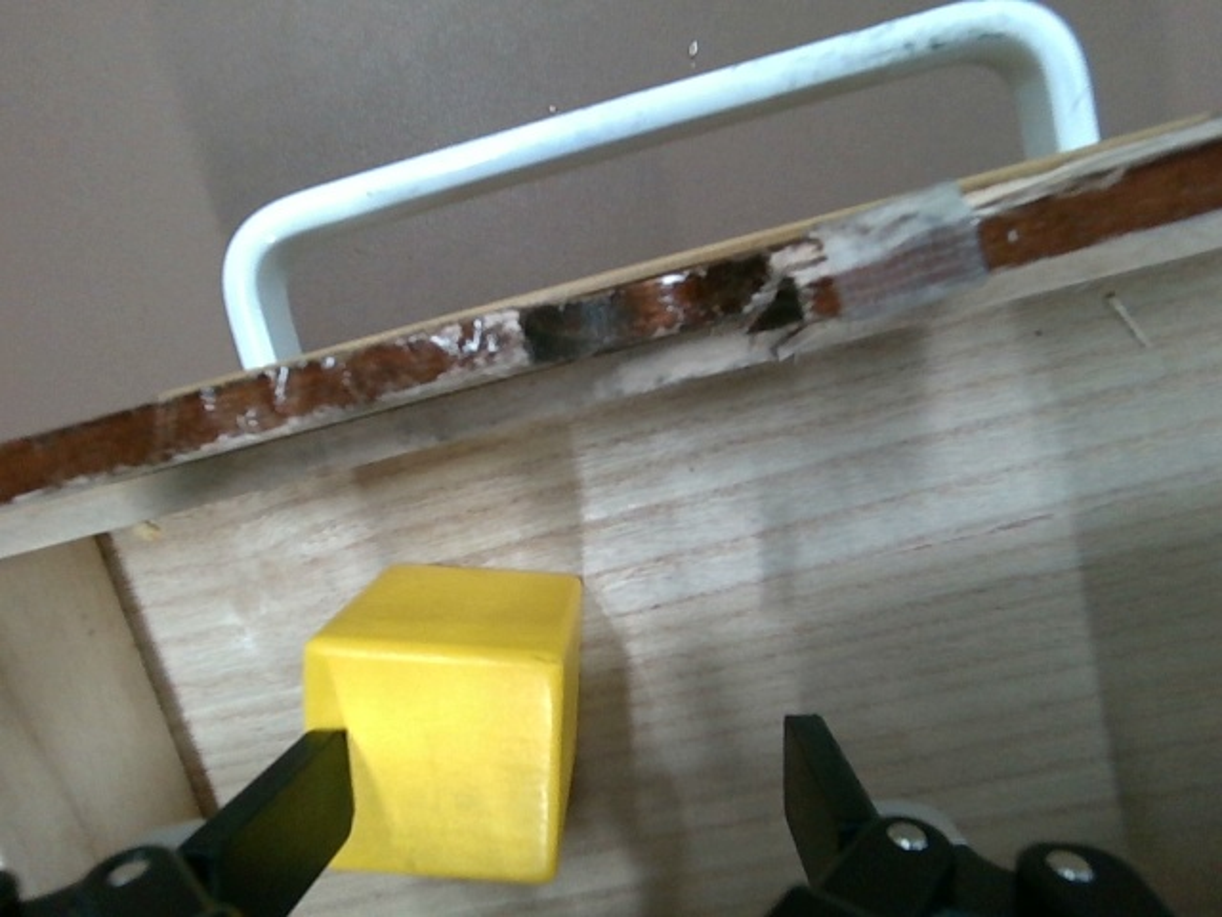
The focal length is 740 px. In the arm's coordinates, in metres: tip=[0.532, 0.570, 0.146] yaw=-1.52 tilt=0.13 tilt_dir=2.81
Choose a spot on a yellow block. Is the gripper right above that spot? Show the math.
Yellow block: at (449, 717)
Spot straight below the gripper: (567, 730)
Error right in the image ≈ -0.020 m
Error up in the image ≈ 0.016 m
Image right, in the arm's axes = (cos(yaw), sin(yaw)) = (cos(-1.52), sin(-1.52)) = (0.051, -0.999)
Image up, in the arm's axes = (-sin(yaw), cos(yaw)) = (0.999, 0.051)
Move = error right × image right + error up × image up = -0.020 × (0.051, -0.999) + 0.016 × (0.999, 0.051) = (0.015, 0.021) m
Target = tip + move = (0.532, 0.570) + (0.015, 0.021) = (0.547, 0.591) m
Distance to move = √(0.015² + 0.021²) = 0.026 m
Lined up (within 0.02 m)? 0.026 ≥ 0.02, so no
